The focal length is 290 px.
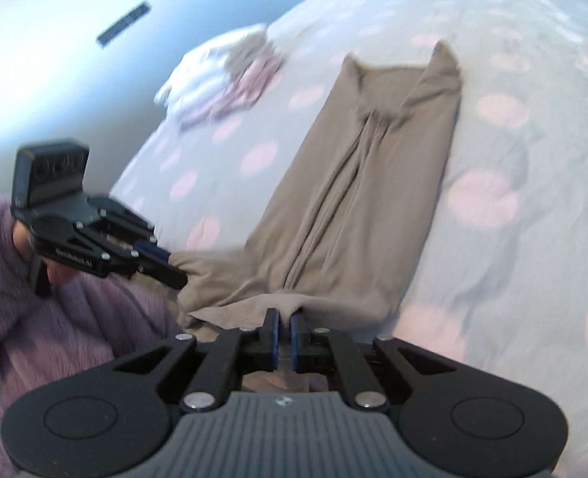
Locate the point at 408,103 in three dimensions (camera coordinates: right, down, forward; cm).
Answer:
(14.3, -16.9, 31.5)

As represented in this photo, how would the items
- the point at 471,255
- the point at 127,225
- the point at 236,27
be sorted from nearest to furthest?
the point at 471,255
the point at 127,225
the point at 236,27

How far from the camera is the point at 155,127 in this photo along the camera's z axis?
5.468ft

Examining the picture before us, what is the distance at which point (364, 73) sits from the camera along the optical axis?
1.419 feet

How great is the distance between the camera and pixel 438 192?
0.848 ft

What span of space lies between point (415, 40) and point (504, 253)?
0.470 m

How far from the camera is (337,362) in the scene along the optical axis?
73 millimetres

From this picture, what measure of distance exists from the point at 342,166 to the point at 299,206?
71 mm

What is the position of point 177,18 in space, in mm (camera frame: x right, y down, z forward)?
(-788, -1535, 1464)

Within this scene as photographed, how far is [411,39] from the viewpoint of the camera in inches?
17.54

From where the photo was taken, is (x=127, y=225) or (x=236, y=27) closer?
(x=127, y=225)

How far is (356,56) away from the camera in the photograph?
490 millimetres

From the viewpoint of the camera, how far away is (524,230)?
195 mm

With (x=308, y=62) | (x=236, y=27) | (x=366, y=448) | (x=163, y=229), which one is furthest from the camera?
(x=236, y=27)

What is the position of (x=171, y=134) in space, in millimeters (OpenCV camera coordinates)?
(-365, -316, 781)

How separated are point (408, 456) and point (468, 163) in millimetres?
295

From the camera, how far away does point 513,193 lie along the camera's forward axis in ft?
0.704

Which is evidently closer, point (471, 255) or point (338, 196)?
point (471, 255)

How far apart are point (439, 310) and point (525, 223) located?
11.4 centimetres

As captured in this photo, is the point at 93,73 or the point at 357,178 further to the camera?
the point at 93,73

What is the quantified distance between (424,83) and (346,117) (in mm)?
118

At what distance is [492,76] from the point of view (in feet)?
0.981
